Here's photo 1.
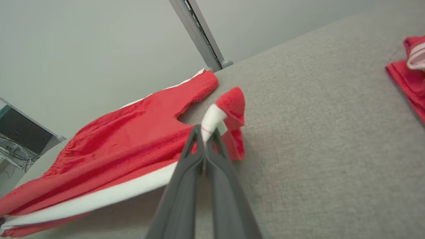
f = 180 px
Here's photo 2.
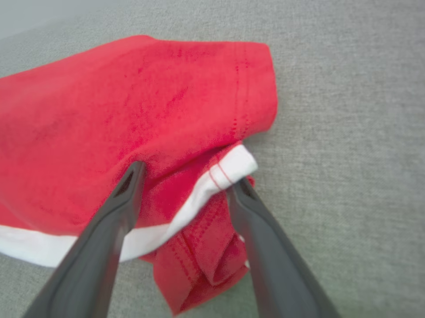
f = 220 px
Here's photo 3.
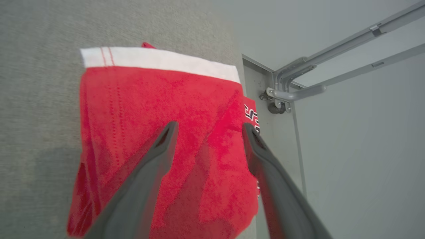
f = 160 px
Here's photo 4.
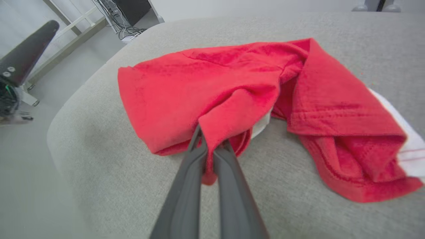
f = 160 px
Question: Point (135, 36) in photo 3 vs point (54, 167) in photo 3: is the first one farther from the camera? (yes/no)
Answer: yes

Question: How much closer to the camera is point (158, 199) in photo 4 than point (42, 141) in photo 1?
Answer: 156.1 cm

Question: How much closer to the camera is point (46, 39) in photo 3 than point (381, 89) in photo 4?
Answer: 2.4 cm

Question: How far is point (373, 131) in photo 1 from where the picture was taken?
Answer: 14.8 cm

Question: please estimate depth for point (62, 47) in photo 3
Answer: 13.3 cm

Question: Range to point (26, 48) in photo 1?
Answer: 63.6 cm

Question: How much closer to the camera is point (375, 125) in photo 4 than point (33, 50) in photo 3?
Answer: 2.2 cm

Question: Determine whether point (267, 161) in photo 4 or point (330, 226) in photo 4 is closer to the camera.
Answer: point (330, 226) in photo 4

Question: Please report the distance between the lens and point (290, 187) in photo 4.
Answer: 13.3 cm

